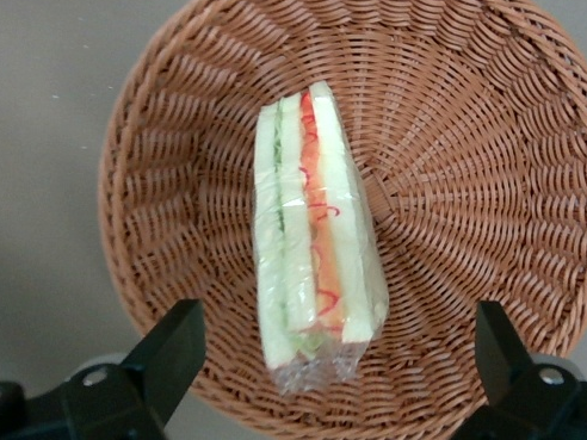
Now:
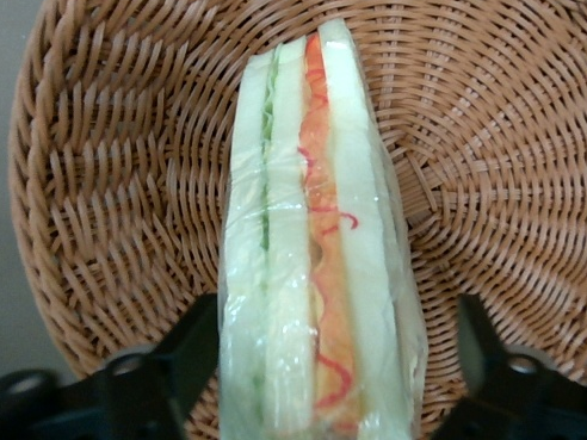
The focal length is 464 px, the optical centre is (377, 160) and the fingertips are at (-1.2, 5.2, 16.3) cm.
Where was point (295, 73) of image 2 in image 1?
[294, 118]
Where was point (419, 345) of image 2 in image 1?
[383, 296]
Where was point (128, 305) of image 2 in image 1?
[175, 286]
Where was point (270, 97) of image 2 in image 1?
[278, 135]
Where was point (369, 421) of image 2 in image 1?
[348, 322]
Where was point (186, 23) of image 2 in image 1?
[216, 84]
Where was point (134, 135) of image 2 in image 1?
[178, 163]
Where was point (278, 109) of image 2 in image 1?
[284, 142]
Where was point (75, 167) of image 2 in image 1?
[142, 187]
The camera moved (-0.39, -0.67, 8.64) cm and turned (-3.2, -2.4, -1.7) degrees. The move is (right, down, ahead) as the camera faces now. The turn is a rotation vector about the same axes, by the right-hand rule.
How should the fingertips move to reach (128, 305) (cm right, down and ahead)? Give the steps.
Match in image 1: (175, 286)
Lens distortion: small
With the camera's turn undone = (175, 286) rotated by (3.2, 2.4, 1.7) degrees = (197, 251)
Shift in x = 197 − 128 = 69 px
Pixels from centre = 197 − 377 = -180 px
Depth = (focal length × move right − pixels from centre × move ahead) ÷ shift = (464 × (-0.39) − (-180) × 8.64) ÷ 69 = (-180.96 − (-1555.2)) ÷ 69 = 1374.24 ÷ 69 = 19.9 cm
Right of the camera ≈ -10.8 cm
Down from the camera ≈ 6.3 cm
From the fingertips = (right, down, depth) − fingertips = (-10.8, 6.3, 19.9) − (-1.2, 5.2, 16.3) = (-9.6, 1.1, 3.6) cm
Would the fingertips close on that exact spot? no
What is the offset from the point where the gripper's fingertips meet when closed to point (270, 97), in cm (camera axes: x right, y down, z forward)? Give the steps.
Match in image 1: (278, 135)
Lens distortion: small
With the camera's turn undone = (278, 135) rotated by (3.2, 2.4, 1.7) degrees = (299, 107)
Shift in x = 299 − 270 = 29 px
Pixels from centre = 299 − 377 = -78 px
Depth = (focal length × move right − pixels from centre × move ahead) ÷ shift = (464 × (-0.39) − (-78) × 8.64) ÷ 29 = (-180.96 − (-673.92)) ÷ 29 = 492.96 ÷ 29 = 17.0 cm
Right of the camera = (x − centre x) × depth ÷ focal length = (270 − 377) × 17.0 ÷ 464 = -3.9 cm
Down from the camera = (y − centre y) × depth ÷ focal length = (97 − 160) × 17.0 ÷ 464 = -2.3 cm
From the fingertips = (right, down, depth) − fingertips = (-3.9, -2.3, 17.0) − (-1.2, 5.2, 16.3) = (-2.7, -7.5, 0.7) cm
Would the fingertips close on that exact spot? no
